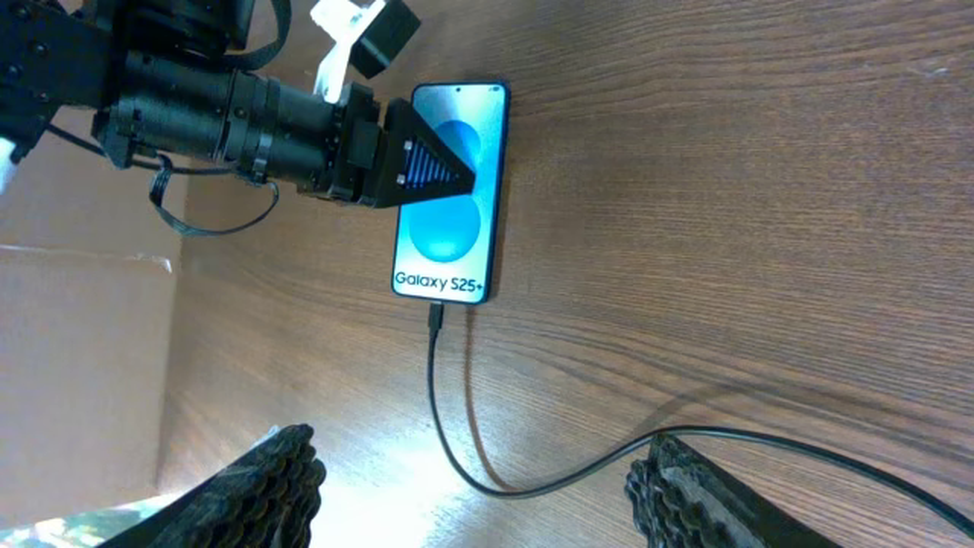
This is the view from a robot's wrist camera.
forward distance from the jaw tips along the gripper's axis to the phone at [448, 226]	27.6 cm
gripper lateral delta to the phone at [448, 226]	2.7 cm left
